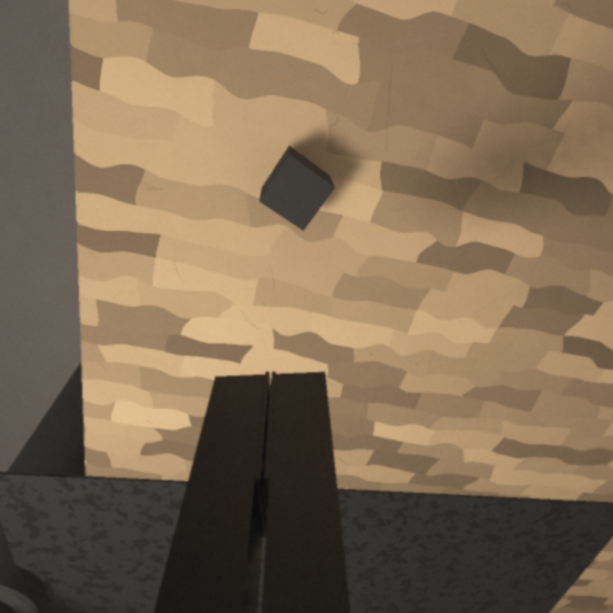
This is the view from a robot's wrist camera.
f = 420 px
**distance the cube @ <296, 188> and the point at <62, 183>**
The direct distance between the cube @ <296, 188> and the point at <62, 183> works out to 110.0 centimeters.

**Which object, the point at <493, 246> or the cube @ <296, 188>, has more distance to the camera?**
Between the cube @ <296, 188> and the point at <493, 246>, the one that lies farther from the camera is the point at <493, 246>.

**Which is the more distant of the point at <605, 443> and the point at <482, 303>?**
Seen from the camera, of the point at <605, 443> and the point at <482, 303> the further one is the point at <605, 443>.

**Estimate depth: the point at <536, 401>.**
Measured from the camera, the point at <536, 401> is 30.4 centimeters away.

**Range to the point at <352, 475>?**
From the viewpoint of this photo, the point at <352, 475> is 33.4 centimeters away.

